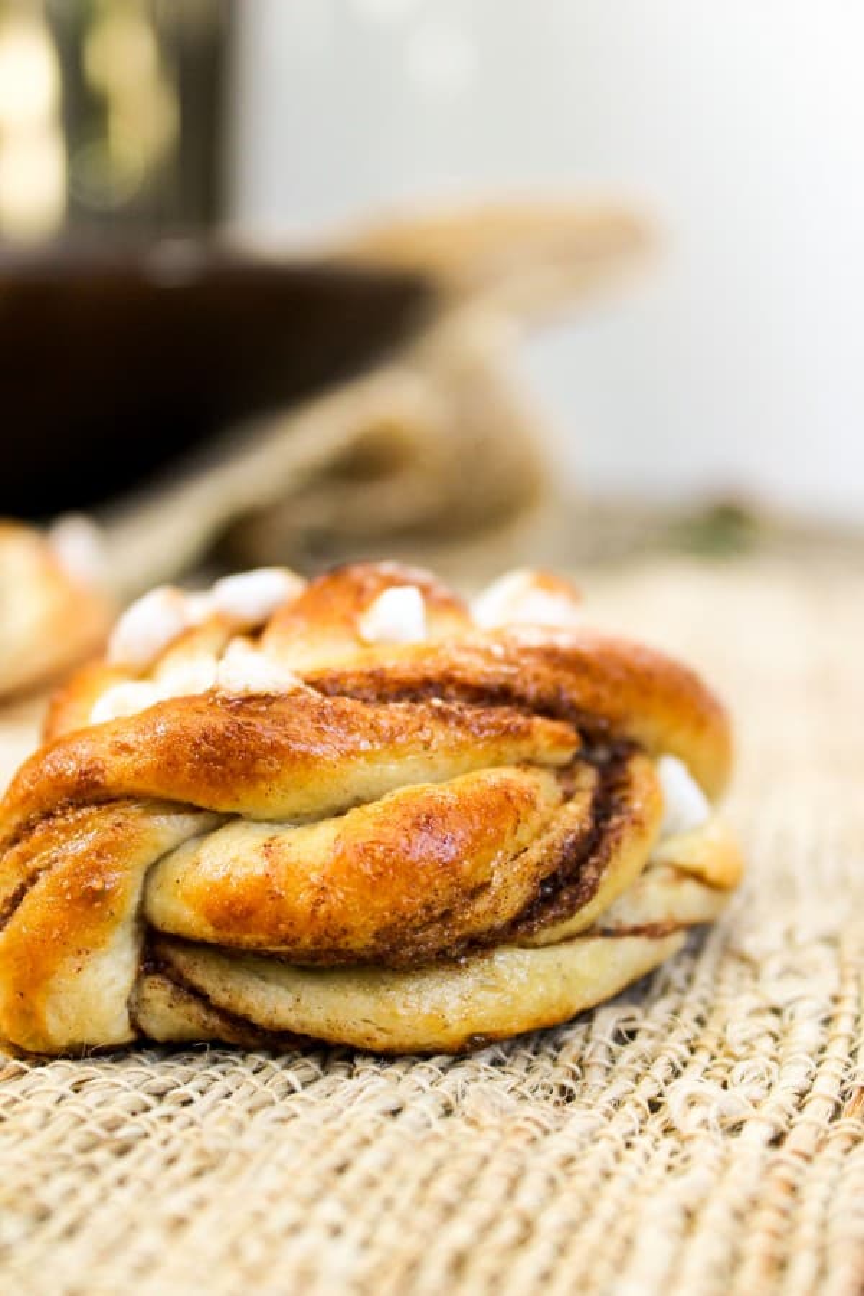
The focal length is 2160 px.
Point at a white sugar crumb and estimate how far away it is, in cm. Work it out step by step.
Position in the image: (527, 602)
Endpoints: (473, 604), (578, 602)
Size in pixels = √((578 - 473)² + (604 - 602)²) = 105 px
Actual size ≈ 1.2 cm
Depth = focal length · actual size / size in pixels = 2160 · 1.2 / 105 = 24.7 cm
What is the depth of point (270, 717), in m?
0.22
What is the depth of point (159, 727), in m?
0.21
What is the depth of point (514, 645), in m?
0.23
